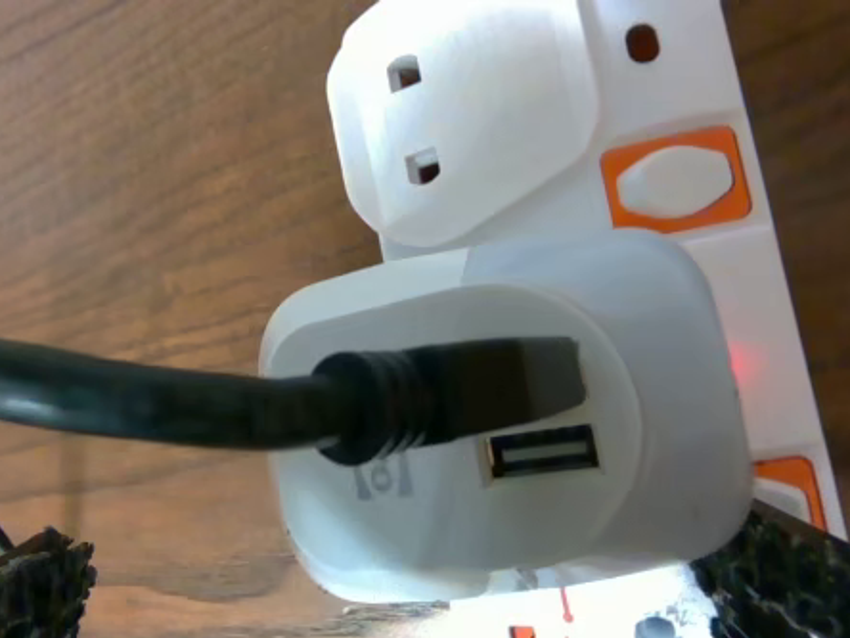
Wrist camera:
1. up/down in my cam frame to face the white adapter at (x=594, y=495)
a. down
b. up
b. up
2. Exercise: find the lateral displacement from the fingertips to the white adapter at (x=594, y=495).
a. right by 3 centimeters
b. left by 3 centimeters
a. right by 3 centimeters
